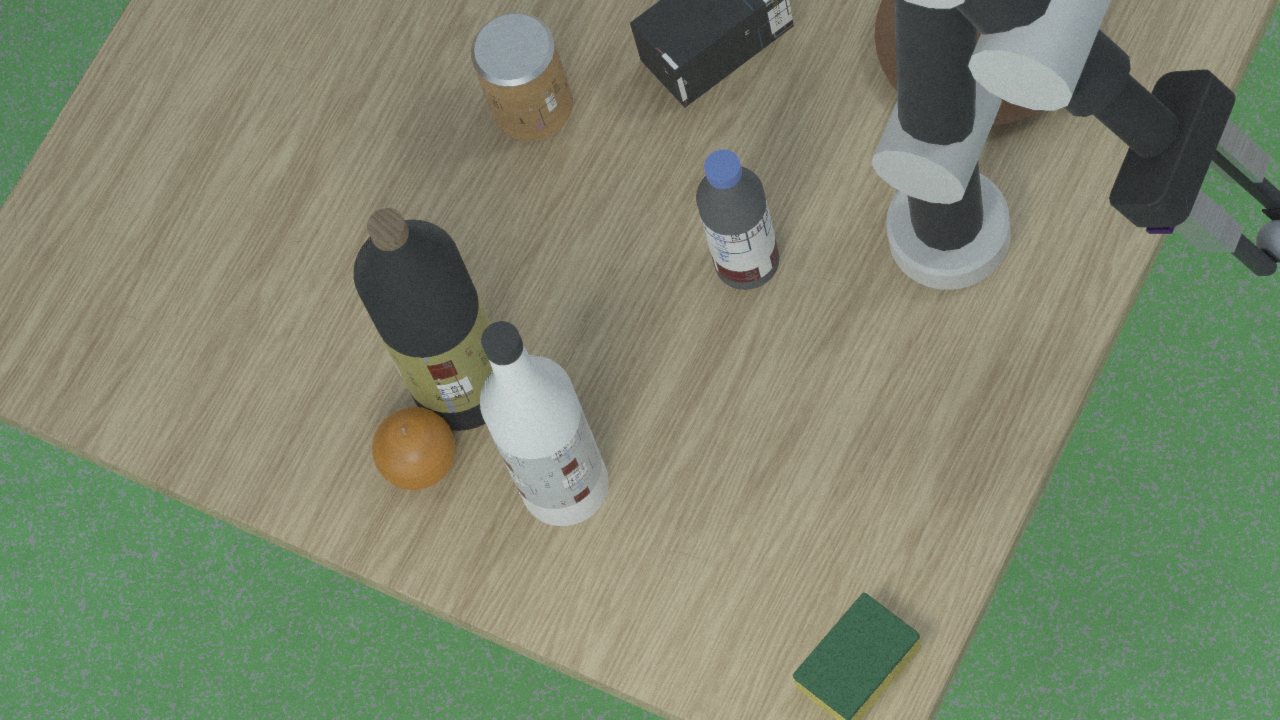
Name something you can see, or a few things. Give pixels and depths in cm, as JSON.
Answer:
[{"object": "can", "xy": [522, 76], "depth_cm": 274.7}, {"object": "sponge", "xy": [857, 660], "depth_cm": 256.9}]

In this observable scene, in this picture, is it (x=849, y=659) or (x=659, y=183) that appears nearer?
(x=849, y=659)

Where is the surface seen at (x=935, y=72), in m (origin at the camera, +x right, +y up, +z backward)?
(0.225, 0.219, -2.416)

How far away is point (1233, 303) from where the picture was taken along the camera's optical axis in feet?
11.377

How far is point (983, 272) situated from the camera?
106.71 inches

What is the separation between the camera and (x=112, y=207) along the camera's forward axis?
9.450ft

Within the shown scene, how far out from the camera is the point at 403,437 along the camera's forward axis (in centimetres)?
267.1

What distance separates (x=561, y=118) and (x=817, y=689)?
0.591m

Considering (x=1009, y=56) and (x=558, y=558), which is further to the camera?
(x=558, y=558)

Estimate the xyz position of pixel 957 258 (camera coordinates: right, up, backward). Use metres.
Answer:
(0.270, 0.086, -2.699)

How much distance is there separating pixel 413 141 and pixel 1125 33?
643mm

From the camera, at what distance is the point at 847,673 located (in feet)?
8.418

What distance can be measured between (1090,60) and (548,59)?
0.589m

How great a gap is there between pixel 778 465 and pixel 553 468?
0.216m

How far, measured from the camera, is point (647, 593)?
265.3 cm

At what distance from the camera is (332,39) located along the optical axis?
9.580ft

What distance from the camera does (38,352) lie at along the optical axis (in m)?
2.830
